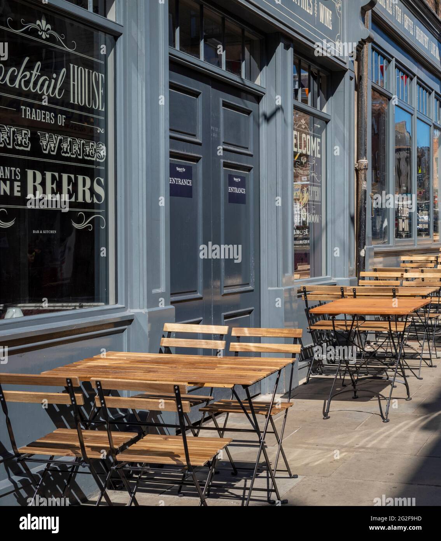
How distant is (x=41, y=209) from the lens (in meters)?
4.80

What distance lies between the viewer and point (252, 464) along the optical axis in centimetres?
540

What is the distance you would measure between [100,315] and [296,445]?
2011 millimetres

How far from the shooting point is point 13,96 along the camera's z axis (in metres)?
4.57

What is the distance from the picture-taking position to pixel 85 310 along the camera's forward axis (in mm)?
5137

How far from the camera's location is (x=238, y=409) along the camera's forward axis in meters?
5.02

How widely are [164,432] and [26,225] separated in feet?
6.85

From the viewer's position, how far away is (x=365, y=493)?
465cm

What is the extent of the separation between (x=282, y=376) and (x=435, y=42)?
1177 cm

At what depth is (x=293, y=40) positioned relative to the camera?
336 inches

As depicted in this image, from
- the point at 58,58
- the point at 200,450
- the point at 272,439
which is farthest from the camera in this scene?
the point at 272,439

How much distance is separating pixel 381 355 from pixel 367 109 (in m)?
3.84

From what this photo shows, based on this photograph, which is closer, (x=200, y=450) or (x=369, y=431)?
(x=200, y=450)

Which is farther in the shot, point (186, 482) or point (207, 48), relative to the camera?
point (207, 48)

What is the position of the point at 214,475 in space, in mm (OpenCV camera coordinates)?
(-47, 1498, 5148)

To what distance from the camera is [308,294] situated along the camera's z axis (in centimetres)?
869

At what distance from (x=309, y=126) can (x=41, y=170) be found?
549 cm

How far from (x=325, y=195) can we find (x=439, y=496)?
6259 mm

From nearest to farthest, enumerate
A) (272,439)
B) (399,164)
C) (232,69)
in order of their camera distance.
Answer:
(272,439)
(232,69)
(399,164)

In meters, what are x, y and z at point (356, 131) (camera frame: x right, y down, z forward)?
(2.13, -2.17, 11.01)

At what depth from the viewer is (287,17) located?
27.1 ft

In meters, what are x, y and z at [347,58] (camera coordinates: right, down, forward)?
(1.84, -3.07, 10.23)
